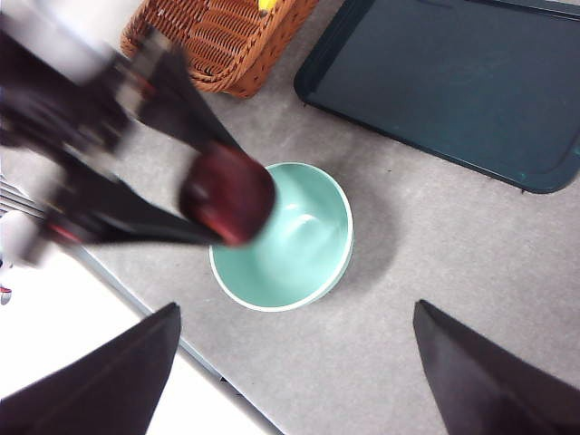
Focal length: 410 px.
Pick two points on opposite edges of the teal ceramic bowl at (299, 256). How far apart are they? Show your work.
Physical size ≈ 11.4 cm
Edge pixels: (245, 306), (333, 180)
Apparent size = √((333 - 245)² + (306 - 180)²) = 154 px
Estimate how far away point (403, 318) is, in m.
0.312
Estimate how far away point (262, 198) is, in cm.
23.5
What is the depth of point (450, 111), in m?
0.352
